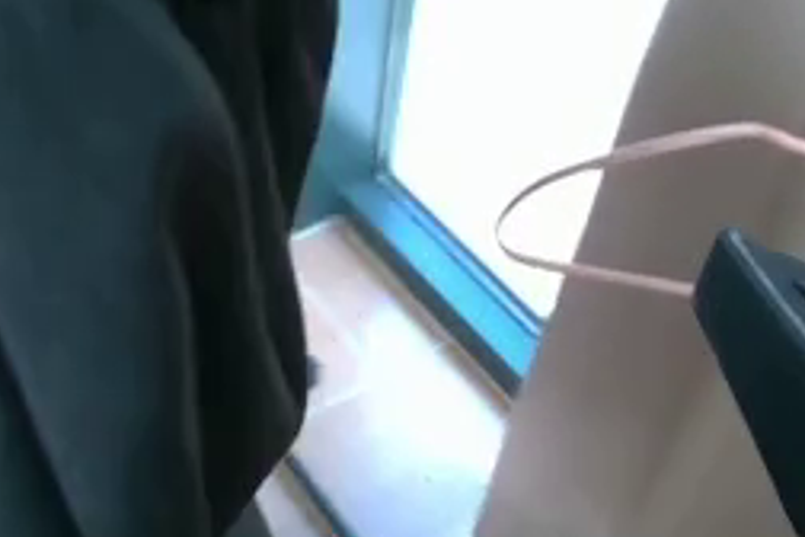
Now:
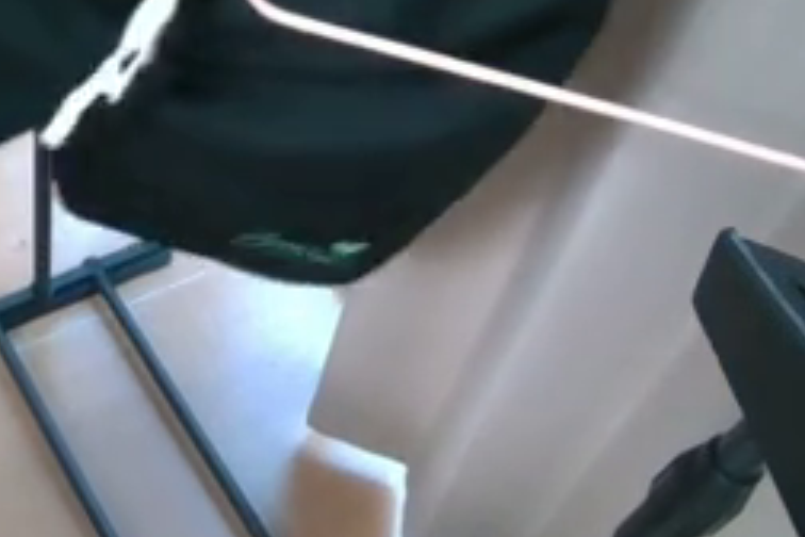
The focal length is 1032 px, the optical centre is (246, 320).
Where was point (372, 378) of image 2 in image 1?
[541, 487]
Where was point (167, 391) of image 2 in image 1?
[328, 511]
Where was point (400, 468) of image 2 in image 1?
out of view
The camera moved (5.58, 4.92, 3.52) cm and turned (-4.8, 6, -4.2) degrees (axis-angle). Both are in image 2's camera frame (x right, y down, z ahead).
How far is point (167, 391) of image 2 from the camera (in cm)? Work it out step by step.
Same point in image 1: (328, 511)
Lens distortion: small
Corrected for the turn = (328, 511) rotated by (4.8, -6, 4.2) degrees = (209, 424)
Disparity in x = 209 − 167 = 42 px
Pixels from centre = 209 − 246 = -37 px
Depth = (focal length × move right − pixels from centre × move ahead) / disparity = (1032 × 5.58 − (-37) × 3.52) / 42 = (5758.56 − (-130.24)) / 42 = 5888.8 / 42 = 140.2 cm
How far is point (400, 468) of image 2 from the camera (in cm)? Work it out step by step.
Same point in image 1: out of view, so can't triangulate
Estimated depth ≈ 139.4 cm
